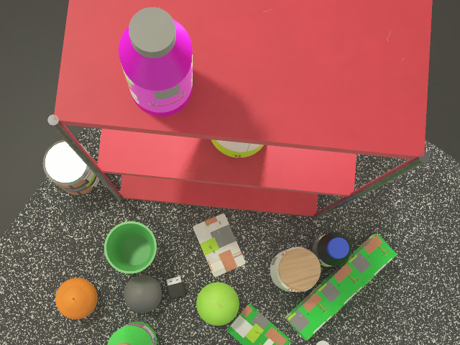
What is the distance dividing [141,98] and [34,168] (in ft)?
4.96

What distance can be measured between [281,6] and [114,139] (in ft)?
1.07

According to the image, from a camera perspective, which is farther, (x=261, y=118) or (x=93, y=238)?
(x=93, y=238)

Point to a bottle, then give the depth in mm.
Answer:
(157,62), 493 mm

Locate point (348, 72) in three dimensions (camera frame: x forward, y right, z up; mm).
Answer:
(622, 99, 83)

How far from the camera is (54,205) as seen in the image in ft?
3.78

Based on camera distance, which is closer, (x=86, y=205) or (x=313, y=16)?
(x=313, y=16)

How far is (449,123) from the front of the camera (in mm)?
2079

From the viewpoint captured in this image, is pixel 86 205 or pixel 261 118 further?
pixel 86 205

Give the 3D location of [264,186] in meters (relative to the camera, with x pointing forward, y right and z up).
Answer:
(0.881, 0.041, -0.017)

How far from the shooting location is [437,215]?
3.872 feet

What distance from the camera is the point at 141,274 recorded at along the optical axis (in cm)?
114.4

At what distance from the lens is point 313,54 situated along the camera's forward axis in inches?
24.51

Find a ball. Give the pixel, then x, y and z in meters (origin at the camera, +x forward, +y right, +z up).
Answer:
[142, 294], at (1.084, -0.127, -0.178)

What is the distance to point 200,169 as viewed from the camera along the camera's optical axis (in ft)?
2.89

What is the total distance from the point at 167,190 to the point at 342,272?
29.5cm

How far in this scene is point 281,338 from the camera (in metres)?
1.14

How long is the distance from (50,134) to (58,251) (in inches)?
36.74

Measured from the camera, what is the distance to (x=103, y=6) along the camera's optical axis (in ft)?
2.03
